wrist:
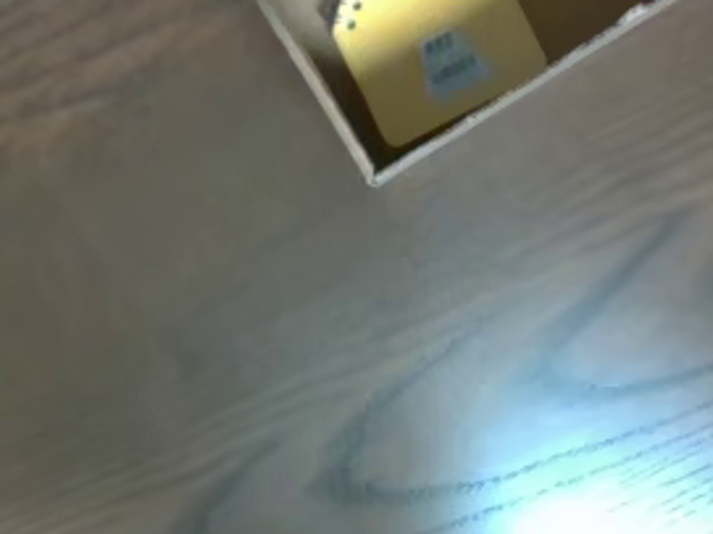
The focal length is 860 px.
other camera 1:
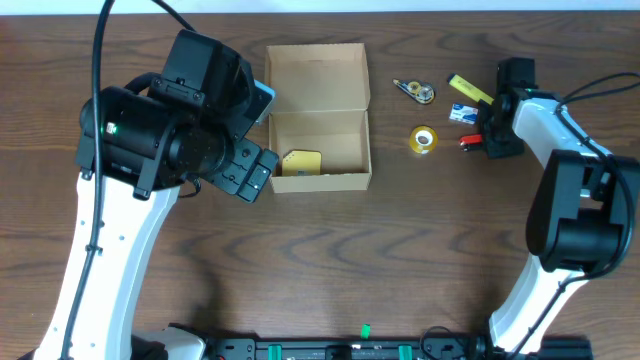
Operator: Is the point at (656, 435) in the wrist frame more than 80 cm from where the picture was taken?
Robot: no
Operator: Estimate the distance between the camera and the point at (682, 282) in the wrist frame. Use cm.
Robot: I'd say 40.2 cm.
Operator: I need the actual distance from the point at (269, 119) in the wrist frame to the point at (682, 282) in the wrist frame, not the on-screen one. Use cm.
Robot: It comes to 20.8 cm.
